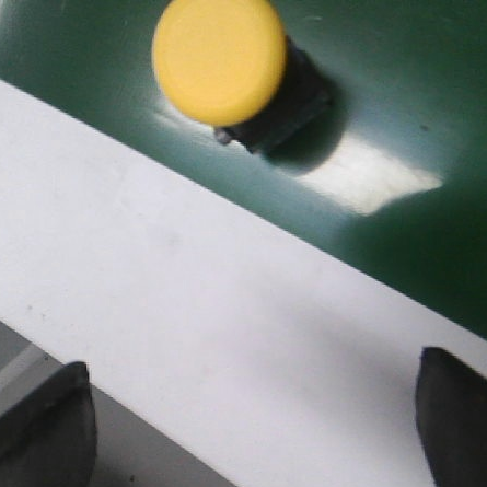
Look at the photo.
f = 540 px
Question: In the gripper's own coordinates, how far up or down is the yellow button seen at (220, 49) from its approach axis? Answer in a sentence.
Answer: The TCP, moving up or down in gripper coordinates to center on the yellow button seen at (220, 49), needs to go 7 cm up.

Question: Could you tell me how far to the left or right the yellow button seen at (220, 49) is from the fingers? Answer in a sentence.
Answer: The TCP must translate sideways to align with the yellow button seen at (220, 49), by 1 cm to the left.

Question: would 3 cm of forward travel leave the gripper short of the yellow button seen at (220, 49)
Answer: Yes.

